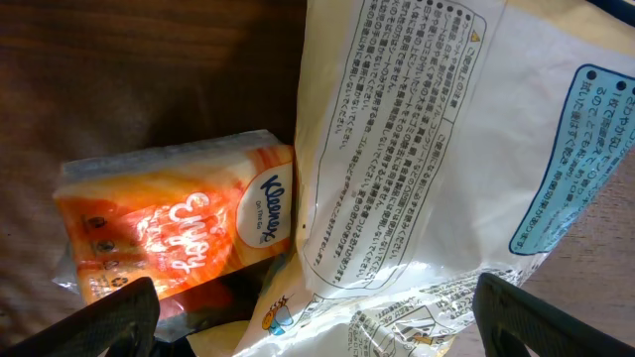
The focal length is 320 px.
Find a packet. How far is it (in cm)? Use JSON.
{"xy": [175, 211], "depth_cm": 10.1}
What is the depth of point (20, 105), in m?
0.138
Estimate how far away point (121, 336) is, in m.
0.079
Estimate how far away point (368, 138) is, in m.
0.090
